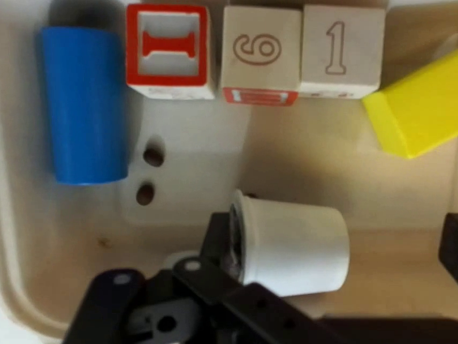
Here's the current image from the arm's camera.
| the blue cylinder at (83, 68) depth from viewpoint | 152mm |
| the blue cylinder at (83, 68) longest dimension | 60mm |
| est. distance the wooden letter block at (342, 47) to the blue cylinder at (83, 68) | 99mm |
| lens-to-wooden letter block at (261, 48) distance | 146mm |
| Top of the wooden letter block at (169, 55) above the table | 32mm |
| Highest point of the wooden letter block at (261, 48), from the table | 32mm |
